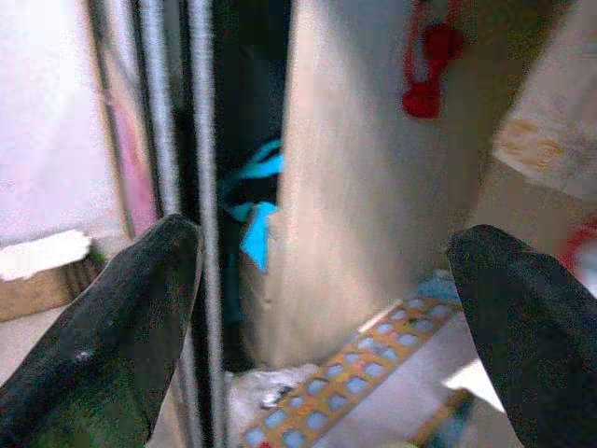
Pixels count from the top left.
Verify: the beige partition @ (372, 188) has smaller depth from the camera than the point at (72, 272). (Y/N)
Y.
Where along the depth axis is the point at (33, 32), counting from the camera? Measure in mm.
907 millimeters.
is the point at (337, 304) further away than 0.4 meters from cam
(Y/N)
Y.
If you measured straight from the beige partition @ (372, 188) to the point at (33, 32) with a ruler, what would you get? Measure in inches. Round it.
36 inches.
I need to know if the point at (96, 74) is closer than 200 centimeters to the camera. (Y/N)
Y.
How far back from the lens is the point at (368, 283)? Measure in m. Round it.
0.61 meters.
